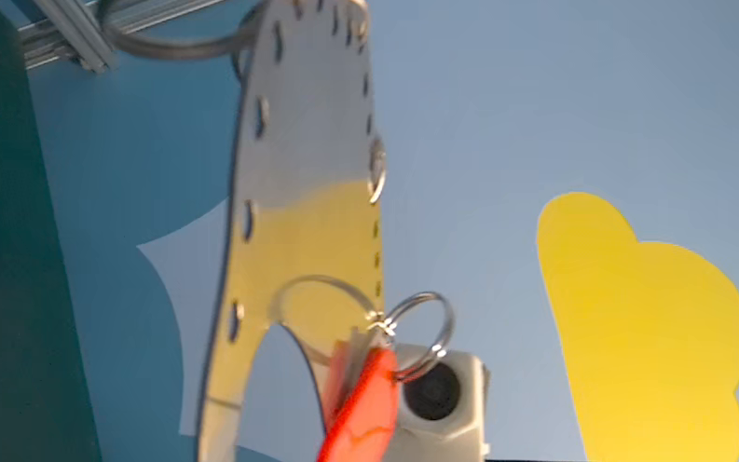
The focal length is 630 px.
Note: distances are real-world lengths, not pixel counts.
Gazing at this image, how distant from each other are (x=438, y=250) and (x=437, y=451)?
0.475 meters

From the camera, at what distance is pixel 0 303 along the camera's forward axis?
461mm

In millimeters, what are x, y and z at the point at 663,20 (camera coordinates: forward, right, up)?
(770, 283, 198)

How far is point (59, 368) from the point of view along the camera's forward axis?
545mm

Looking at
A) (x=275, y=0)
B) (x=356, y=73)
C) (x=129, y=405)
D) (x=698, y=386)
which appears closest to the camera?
(x=275, y=0)

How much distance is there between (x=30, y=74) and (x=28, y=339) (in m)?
0.335

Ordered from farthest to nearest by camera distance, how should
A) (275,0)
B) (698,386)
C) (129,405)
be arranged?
(698,386) → (129,405) → (275,0)

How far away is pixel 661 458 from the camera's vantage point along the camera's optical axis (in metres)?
0.715

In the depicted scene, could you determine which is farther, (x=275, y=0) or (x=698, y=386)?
(x=698, y=386)

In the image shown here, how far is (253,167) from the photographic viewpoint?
93 mm

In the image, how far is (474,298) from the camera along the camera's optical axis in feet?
2.347

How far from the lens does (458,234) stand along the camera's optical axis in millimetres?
721

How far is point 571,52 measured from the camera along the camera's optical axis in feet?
2.480

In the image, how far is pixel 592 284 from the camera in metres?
0.728

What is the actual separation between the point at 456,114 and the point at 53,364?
0.489 m

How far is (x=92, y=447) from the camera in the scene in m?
0.581

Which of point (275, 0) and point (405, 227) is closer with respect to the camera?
point (275, 0)

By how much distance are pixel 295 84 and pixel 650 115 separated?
0.712 metres

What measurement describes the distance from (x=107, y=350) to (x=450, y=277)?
38.3 cm

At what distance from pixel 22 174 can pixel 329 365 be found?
0.548 metres

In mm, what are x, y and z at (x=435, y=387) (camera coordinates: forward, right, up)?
(253, 22, -57)

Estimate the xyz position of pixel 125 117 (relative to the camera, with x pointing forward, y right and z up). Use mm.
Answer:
(691, -284, 123)

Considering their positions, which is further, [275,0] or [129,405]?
[129,405]
